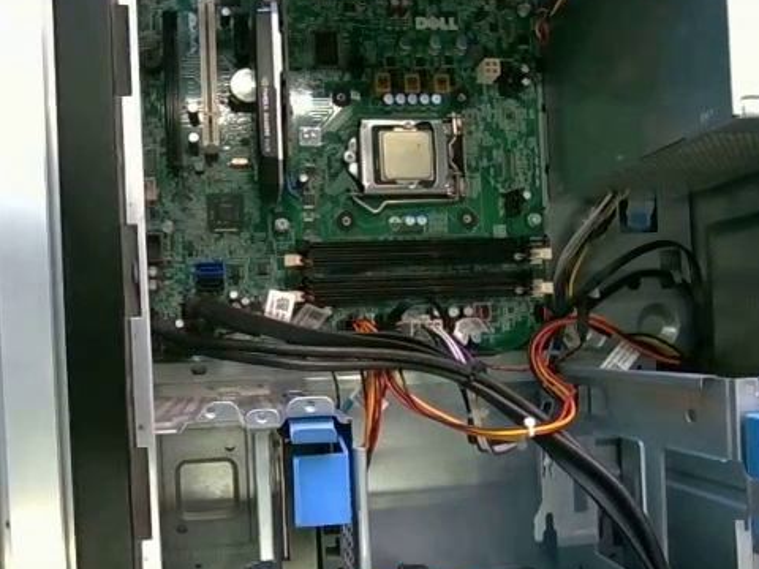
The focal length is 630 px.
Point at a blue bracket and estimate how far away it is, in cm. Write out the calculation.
Pixel: (321, 452)
Opposite edges: (317, 417), (325, 526)
Size in the image = sqrt((325 - 317)**2 + (526 - 417)**2) = 109 px
Actual size ~ 4.0 cm
Distance = focal length * actual size / size in the image = 630 * 4.0 / 109 = 23.1 cm
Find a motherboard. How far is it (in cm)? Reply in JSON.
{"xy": [342, 103], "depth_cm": 37.1}
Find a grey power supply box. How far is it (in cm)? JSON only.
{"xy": [675, 68], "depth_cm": 27.8}
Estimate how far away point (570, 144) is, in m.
0.370
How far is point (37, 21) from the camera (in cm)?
37.1
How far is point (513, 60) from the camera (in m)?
0.384
